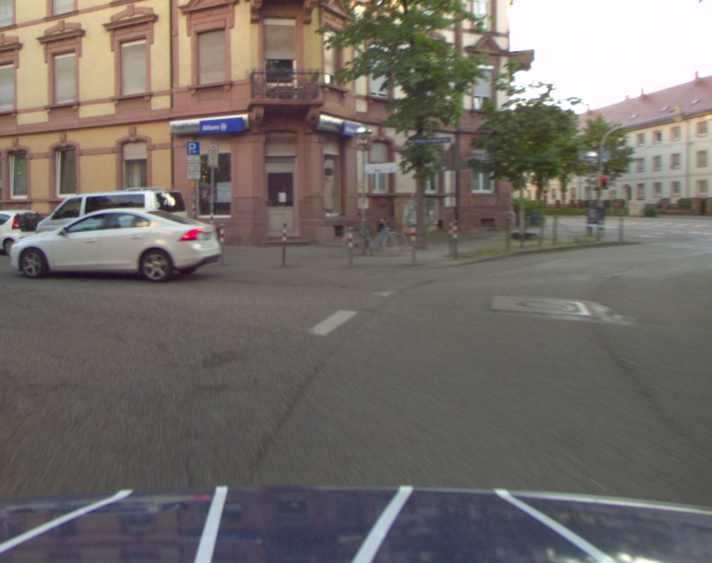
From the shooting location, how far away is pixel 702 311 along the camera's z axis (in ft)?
31.7

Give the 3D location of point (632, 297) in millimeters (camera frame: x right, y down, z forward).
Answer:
(4455, 189, 10738)

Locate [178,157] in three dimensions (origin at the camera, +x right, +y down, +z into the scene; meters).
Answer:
(-6.17, -4.27, 17.82)

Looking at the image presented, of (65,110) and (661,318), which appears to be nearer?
(661,318)

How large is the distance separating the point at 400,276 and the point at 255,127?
753 centimetres

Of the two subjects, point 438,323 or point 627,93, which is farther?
point 627,93

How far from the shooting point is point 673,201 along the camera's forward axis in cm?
6896

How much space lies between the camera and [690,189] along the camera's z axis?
6641cm

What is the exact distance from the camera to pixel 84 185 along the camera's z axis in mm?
19085

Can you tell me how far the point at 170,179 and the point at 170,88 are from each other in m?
3.25

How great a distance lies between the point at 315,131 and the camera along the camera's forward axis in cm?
1787

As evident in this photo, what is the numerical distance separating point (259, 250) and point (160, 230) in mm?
7097

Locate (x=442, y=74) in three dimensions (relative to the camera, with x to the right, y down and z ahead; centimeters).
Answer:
(218, -549, 1490)

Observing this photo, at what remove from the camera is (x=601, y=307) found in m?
9.66

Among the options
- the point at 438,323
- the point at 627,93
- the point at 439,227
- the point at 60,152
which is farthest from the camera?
the point at 627,93

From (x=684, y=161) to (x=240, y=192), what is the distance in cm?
6272

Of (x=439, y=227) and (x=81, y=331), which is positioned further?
(x=439, y=227)

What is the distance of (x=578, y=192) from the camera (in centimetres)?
8669

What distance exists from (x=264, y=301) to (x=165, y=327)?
2258mm

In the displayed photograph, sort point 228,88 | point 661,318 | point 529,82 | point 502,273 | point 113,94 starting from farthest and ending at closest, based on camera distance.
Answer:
point 529,82
point 113,94
point 228,88
point 502,273
point 661,318

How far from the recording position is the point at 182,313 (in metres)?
7.75

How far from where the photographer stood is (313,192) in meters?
18.2

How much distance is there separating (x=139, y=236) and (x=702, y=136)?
67.8 meters
